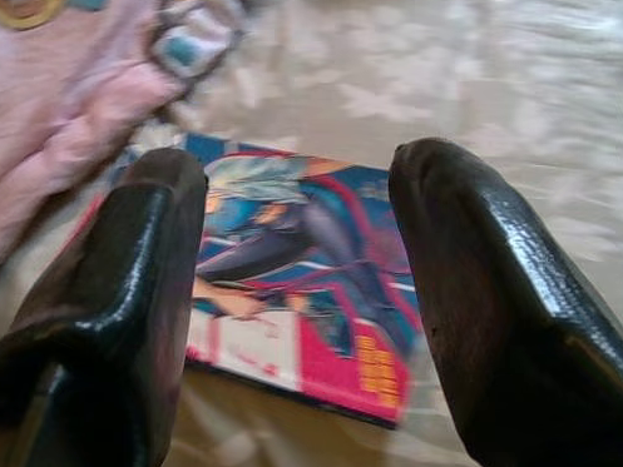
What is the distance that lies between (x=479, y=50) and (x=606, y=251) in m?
0.204

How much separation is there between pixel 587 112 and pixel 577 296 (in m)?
0.380

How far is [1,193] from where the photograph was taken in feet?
0.995

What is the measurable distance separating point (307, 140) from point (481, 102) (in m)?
0.142

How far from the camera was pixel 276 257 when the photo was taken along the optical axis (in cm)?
29.0

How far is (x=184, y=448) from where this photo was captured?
258 millimetres

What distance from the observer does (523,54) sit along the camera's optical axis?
42.2cm

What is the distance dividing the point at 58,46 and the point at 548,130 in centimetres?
37.2

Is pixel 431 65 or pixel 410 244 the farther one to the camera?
pixel 431 65

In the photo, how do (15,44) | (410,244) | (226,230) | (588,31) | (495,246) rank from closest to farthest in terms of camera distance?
(495,246), (410,244), (226,230), (15,44), (588,31)

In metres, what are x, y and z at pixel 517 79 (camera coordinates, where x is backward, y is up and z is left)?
(-0.404, 0.124, -0.164)

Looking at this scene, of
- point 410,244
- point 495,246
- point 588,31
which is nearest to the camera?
point 495,246

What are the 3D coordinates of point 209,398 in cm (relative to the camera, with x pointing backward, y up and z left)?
(-26.0, -8.5, 5.3)

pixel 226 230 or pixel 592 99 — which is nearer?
pixel 226 230

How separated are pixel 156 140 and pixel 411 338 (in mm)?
213

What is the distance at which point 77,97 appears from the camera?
0.348 metres

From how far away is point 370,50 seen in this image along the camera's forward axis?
0.421 meters

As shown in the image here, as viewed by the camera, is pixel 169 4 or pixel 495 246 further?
pixel 169 4

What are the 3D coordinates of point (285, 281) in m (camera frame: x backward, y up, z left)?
(-0.282, -0.026, 0.015)

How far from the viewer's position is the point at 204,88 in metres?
0.386

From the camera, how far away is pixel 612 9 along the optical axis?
0.462 meters

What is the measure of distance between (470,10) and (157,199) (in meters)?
0.467

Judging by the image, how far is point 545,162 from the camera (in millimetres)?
352
